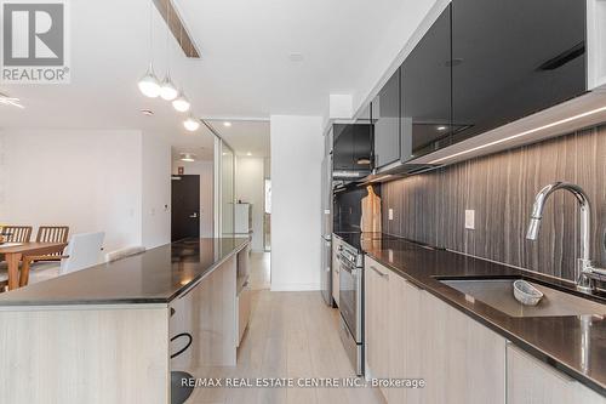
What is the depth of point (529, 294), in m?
1.08
